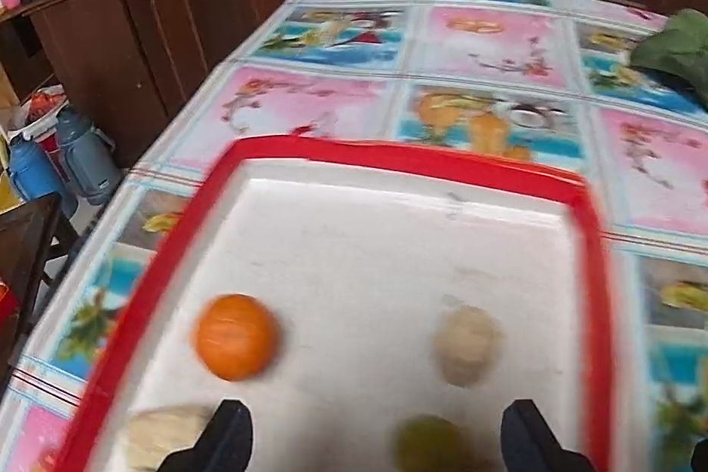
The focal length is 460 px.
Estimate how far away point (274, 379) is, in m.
0.191
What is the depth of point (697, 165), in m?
0.264
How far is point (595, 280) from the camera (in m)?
0.187
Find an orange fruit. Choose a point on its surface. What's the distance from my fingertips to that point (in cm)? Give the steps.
Where the fingertips would meet: at (374, 407), depth ≈ 13.1 cm
Orange fruit: at (237, 337), depth ≈ 17.4 cm
Forward = object depth - fingertip depth = 17.4 - 13.1 = 4.3 cm
Right of the fingertips ≈ -5.3 cm
Down from the fingertips ≈ -1.5 cm
Straight-line distance = √(forward² + right² + down²) = √(4.3² + (-5.3)² + (-1.5)²) = 7.0 cm
